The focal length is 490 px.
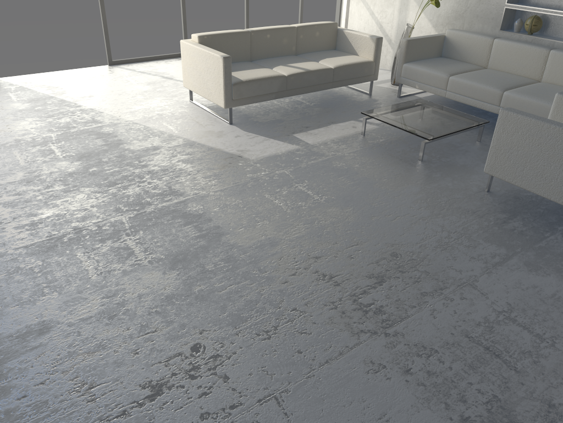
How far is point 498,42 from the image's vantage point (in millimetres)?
4739

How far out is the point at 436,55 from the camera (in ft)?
17.2

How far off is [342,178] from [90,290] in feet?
6.08

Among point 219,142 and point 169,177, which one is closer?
point 169,177

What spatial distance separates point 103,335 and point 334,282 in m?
1.10

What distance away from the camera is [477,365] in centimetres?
199

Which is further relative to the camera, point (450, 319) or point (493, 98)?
point (493, 98)

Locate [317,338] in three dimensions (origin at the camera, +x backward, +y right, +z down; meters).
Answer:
(-2.09, 0.15, 0.54)

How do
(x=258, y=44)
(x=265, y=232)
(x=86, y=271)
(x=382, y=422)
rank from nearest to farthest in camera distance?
(x=382, y=422), (x=86, y=271), (x=265, y=232), (x=258, y=44)

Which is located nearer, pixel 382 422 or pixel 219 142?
pixel 382 422

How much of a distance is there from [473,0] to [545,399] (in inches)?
175

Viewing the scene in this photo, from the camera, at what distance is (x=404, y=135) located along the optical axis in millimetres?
4220

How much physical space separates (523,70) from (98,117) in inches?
156

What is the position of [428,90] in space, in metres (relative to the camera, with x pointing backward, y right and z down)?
(-4.84, 1.46, -1.20)

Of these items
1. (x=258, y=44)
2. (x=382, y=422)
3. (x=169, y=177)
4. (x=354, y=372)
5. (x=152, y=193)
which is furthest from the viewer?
(x=258, y=44)

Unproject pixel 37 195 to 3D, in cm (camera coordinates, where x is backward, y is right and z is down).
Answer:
(-310, -155, -10)

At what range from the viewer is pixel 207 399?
5.92ft

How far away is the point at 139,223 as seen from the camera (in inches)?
112

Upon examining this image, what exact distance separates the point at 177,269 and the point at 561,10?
433 centimetres

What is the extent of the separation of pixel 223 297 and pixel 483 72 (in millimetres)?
3700

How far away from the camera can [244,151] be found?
3.82 metres

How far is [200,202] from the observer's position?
3091mm

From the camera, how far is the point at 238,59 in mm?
4761
